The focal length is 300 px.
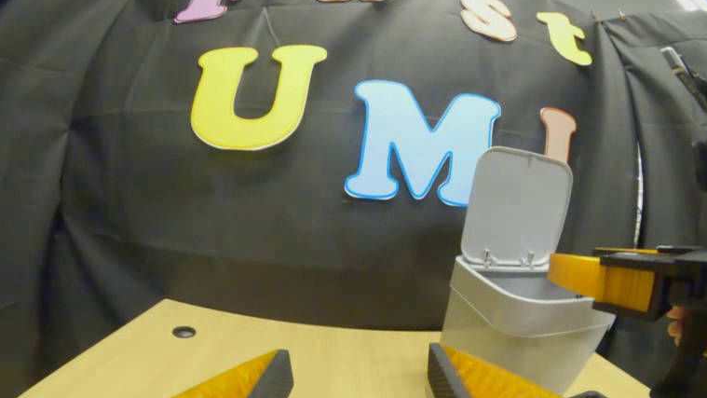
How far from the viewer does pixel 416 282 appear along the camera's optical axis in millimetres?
712

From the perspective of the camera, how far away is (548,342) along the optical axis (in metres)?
0.254

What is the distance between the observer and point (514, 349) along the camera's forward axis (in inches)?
10.22

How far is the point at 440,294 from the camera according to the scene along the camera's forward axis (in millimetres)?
715

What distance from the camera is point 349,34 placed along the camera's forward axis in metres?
0.702

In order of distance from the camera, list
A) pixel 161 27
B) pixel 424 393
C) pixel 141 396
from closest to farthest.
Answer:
pixel 141 396, pixel 424 393, pixel 161 27

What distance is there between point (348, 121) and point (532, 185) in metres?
0.446

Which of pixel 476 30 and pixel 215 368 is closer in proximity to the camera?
pixel 215 368

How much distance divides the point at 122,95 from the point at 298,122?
0.599 m

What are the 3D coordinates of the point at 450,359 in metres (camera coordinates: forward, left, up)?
(0.116, -0.046, -0.085)

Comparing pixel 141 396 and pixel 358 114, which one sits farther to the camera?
pixel 358 114

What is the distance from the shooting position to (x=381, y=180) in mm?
694

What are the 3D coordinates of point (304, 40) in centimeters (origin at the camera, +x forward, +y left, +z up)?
(69.5, 13.2, 48.9)

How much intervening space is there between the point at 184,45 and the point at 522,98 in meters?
1.007

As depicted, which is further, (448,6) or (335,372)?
(448,6)

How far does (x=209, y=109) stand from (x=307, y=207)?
15.41 inches

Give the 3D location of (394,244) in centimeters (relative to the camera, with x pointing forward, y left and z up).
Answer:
(70.8, -10.0, -12.5)

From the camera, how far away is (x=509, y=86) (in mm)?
725

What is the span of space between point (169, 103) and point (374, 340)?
0.891 meters

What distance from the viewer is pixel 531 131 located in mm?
727

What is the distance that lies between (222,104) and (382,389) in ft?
2.664

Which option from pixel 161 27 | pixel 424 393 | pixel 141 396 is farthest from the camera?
pixel 161 27

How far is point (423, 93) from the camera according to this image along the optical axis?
70.8 cm
